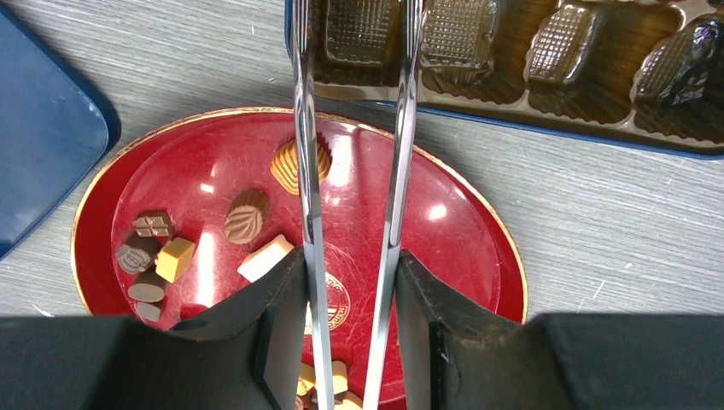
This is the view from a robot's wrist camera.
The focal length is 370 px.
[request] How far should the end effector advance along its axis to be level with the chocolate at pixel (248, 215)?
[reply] Approx. 5.6 centimetres
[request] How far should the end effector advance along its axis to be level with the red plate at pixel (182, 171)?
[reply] Approx. 7.9 centimetres
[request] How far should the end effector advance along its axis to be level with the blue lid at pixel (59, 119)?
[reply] Approx. 9.4 centimetres
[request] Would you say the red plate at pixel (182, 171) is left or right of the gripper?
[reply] Left
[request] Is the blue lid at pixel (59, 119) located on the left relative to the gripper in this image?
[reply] Yes
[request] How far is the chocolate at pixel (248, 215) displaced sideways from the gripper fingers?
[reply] Left by 6.2 centimetres
